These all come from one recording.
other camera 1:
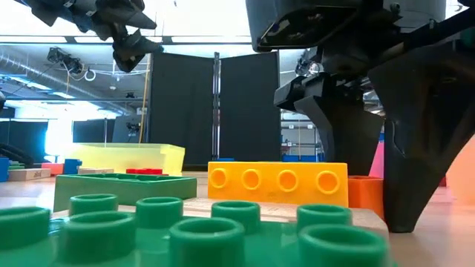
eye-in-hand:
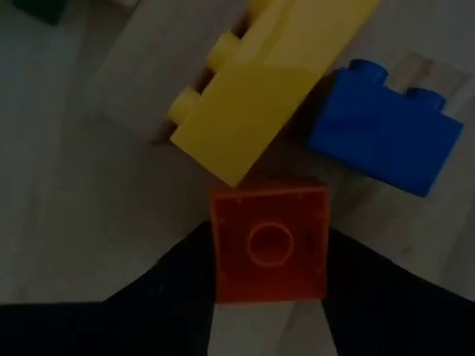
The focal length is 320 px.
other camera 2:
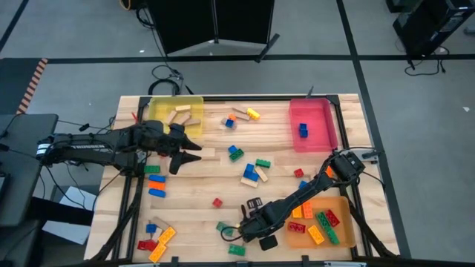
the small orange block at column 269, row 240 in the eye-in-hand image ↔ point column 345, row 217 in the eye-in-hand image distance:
1.3 inches.
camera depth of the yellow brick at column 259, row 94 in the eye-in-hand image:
2.6 inches.
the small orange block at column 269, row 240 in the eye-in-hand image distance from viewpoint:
3.3 inches.
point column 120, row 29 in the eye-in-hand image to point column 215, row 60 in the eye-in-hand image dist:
1.7 inches.
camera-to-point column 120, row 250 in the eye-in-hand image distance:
4.1 inches.
